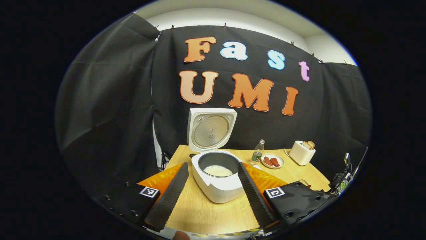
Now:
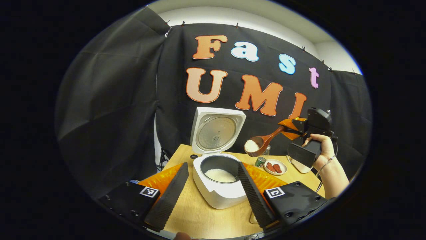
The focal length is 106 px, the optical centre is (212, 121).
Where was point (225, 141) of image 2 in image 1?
[220, 138]
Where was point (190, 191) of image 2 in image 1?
[191, 188]
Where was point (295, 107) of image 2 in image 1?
[288, 101]
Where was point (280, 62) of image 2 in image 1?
[269, 58]
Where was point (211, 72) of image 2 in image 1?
[203, 73]
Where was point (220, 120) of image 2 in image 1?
[213, 119]
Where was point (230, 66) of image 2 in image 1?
[220, 66]
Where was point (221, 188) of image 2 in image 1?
[219, 182]
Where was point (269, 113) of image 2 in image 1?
[262, 109]
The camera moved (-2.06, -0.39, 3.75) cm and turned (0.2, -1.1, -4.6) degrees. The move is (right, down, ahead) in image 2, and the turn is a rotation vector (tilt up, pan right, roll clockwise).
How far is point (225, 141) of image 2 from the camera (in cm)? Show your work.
In image 1: (220, 138)
Lens distortion: small
Corrected for the turn = (220, 138) rotated by (-0.2, 1.1, 4.6) degrees = (221, 139)
Disparity in x = 221 − 225 = -4 px, too small to triangulate
Estimated depth ≈ 51.6 cm
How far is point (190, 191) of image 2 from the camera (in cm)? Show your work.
In image 1: (191, 188)
Lens distortion: too large to triangulate
Estimated depth ≈ 38.7 cm
